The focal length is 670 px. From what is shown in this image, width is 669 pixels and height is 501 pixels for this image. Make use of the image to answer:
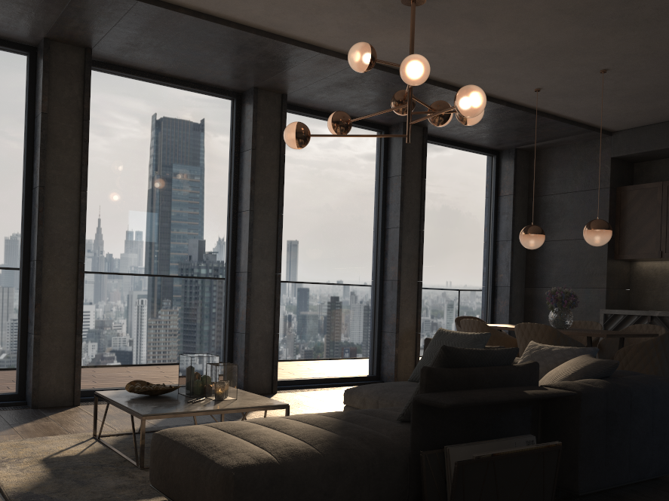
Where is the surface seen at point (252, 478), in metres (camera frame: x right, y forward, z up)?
(-0.31, 2.45, -0.86)

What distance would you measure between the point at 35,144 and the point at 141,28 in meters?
1.35

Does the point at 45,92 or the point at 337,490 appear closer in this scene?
the point at 337,490

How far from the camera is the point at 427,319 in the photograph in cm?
821

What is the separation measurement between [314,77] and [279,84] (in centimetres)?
40

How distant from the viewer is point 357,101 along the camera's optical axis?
22.9 feet

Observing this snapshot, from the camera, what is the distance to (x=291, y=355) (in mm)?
7069

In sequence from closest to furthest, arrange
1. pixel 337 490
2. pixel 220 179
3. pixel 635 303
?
pixel 337 490 < pixel 220 179 < pixel 635 303

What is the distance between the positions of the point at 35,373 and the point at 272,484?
359 cm

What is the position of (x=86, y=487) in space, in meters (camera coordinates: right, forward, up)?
(-1.21, 3.18, -1.16)

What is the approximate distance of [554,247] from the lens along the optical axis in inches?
336

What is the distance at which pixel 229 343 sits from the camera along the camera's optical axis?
6610 mm

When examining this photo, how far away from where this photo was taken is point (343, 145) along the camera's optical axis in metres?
7.57

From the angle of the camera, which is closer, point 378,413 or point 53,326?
point 378,413

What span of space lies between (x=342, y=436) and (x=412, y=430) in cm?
32

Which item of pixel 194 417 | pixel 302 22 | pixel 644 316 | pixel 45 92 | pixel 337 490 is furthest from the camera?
pixel 644 316

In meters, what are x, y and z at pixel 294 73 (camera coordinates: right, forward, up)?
(-0.36, 6.18, 1.60)

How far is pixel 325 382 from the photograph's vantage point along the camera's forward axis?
7253 millimetres

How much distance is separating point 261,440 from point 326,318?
458 cm

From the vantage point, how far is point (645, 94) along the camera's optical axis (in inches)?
259

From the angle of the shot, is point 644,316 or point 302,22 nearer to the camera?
point 302,22

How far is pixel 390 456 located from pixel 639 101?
17.8 ft

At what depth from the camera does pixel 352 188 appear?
7618 mm
